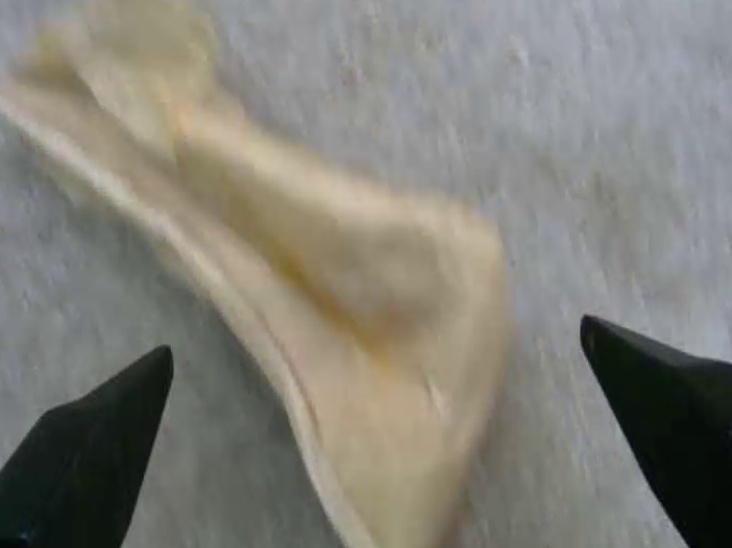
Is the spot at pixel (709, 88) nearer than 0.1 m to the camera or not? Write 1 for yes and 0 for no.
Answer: 0
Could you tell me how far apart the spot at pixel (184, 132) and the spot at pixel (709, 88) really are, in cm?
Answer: 27.8 cm
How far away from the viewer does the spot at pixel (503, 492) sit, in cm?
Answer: 17.1 cm
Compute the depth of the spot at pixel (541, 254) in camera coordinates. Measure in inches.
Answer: 8.5 in
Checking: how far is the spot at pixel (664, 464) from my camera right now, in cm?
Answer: 10.1 cm
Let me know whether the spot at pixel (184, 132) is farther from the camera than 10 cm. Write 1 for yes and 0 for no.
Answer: 1
